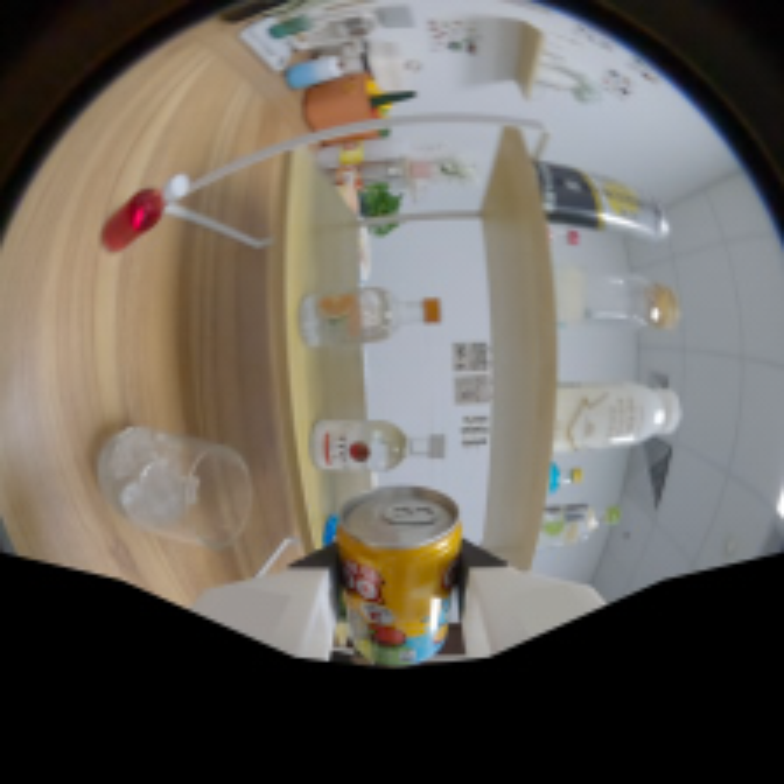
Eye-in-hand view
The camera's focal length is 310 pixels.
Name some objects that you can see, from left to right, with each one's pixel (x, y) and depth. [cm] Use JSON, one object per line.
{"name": "glass with ice", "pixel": [197, 491], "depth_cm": 17.8}
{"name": "wooden shelf", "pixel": [320, 236], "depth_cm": 23.6}
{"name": "clear glass bottle", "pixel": [362, 446], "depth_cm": 21.1}
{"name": "clear glass bottle", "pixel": [365, 313], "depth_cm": 19.5}
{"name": "green plant", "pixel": [376, 197], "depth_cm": 118.1}
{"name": "wooden shelf", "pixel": [523, 313], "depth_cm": 19.9}
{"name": "clear glass bottle", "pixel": [561, 526], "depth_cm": 20.1}
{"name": "black and silver bottle", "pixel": [572, 197], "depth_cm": 15.6}
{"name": "white bottle", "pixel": [589, 418], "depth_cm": 18.1}
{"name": "clear glass bottle", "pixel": [635, 302], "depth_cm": 16.7}

